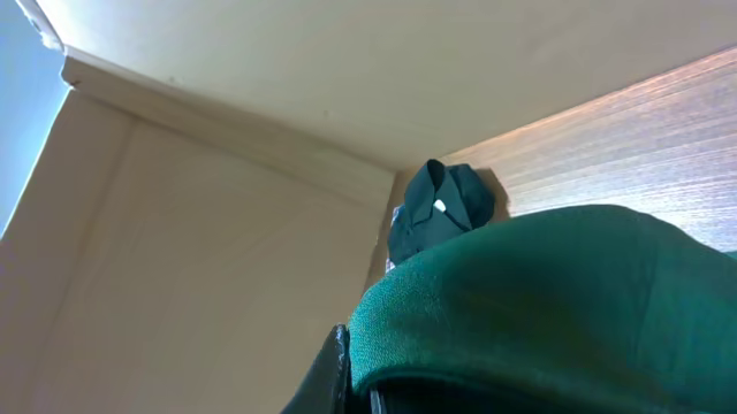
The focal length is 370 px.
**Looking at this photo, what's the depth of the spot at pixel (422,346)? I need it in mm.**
About 78 millimeters

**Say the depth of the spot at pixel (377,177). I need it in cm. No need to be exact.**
About 98 centimeters

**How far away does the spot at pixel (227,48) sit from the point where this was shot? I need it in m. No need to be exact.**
About 0.62 meters

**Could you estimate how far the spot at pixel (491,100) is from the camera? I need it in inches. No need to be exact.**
About 22 inches

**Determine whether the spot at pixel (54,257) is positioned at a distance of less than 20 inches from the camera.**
No

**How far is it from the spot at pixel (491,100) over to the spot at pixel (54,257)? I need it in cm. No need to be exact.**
About 89 centimeters

